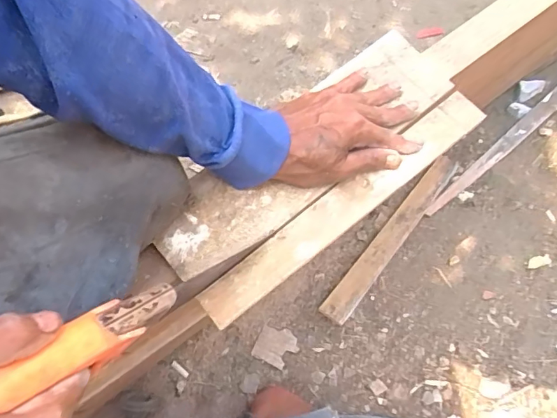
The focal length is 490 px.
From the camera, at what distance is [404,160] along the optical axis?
49.0cm

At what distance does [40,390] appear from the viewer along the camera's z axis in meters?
0.260

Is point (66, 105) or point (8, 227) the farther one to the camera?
point (8, 227)

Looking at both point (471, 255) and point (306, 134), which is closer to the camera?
point (306, 134)

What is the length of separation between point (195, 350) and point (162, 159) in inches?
15.76

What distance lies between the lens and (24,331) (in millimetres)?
258

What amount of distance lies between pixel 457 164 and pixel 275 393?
1.555 feet

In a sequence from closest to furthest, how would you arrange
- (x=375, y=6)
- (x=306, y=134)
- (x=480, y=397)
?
(x=306, y=134), (x=480, y=397), (x=375, y=6)

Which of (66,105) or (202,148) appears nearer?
(66,105)

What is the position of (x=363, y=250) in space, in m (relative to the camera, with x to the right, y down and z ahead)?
(0.132, 0.065, 0.763)

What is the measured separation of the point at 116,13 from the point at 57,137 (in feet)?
0.412

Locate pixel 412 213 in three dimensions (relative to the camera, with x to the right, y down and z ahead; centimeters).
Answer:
(20.9, 0.7, 76.9)

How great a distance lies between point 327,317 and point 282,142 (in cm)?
35.9

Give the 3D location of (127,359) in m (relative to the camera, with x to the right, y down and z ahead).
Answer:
(-0.172, 0.171, 0.556)

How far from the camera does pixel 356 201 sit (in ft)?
1.571

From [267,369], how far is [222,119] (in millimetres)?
434

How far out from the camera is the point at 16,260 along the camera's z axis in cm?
36.6

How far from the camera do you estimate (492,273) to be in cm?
76.6

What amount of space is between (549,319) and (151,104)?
0.681m

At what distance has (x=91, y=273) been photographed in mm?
406

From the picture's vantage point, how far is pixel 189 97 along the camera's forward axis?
36.6 cm

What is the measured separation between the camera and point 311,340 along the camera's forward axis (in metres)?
0.726

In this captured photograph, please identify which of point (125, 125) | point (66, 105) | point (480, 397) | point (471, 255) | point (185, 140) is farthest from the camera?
point (471, 255)
